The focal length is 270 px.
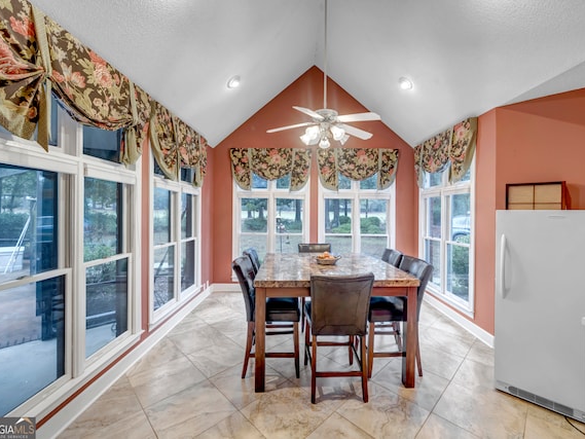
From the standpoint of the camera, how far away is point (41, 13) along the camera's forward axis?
152cm

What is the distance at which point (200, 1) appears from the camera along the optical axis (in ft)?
7.17

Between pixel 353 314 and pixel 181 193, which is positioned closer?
pixel 353 314

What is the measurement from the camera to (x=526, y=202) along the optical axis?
2647 mm

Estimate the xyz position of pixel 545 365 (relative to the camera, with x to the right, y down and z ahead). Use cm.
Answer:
(186, 108, 193)

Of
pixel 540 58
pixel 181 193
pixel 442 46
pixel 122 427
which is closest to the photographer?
pixel 122 427

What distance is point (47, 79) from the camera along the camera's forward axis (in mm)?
1524

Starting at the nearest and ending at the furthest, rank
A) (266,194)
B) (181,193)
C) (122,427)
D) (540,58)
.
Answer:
(122,427) → (540,58) → (181,193) → (266,194)

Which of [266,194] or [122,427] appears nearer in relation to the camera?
[122,427]

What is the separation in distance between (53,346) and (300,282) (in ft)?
5.75

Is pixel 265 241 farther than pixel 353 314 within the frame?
Yes

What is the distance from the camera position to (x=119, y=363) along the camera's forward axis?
7.69ft

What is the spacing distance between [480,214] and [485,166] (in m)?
0.56

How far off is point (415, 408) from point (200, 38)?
356cm

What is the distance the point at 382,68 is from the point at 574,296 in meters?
3.14

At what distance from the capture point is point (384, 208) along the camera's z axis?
16.1 feet

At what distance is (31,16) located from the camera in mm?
1473

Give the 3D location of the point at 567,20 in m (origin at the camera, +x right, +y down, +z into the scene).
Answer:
(1.95, -1.41, 1.85)

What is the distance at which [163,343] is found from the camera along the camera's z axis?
2.96m

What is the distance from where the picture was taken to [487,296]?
2.95m

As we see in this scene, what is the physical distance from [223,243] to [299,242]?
1386 millimetres

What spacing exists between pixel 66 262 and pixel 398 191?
15.2 feet

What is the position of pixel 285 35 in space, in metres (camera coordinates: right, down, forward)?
(-0.09, -2.33, 3.39)
